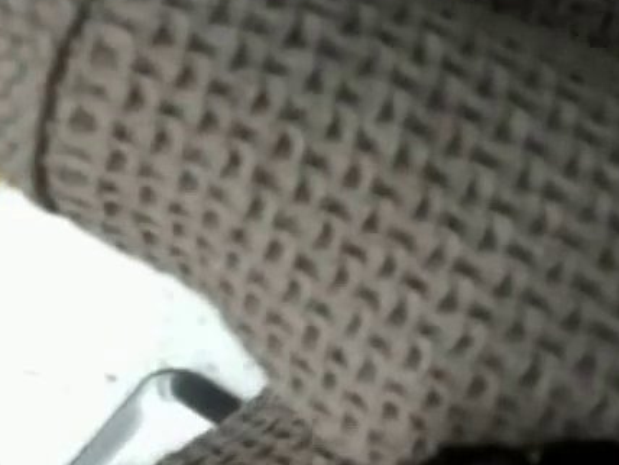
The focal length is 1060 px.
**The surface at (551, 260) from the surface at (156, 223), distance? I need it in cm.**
5.1 cm or so.

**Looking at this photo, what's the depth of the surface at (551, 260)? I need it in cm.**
Close to 12.0 cm.

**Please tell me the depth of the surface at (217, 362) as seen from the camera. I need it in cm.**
Roughly 21.0 cm from the viewpoint.

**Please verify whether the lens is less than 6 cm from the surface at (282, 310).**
No.

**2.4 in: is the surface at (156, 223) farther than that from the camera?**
Yes.

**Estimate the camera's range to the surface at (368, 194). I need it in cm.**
The surface at (368, 194) sits about 12.6 cm away.

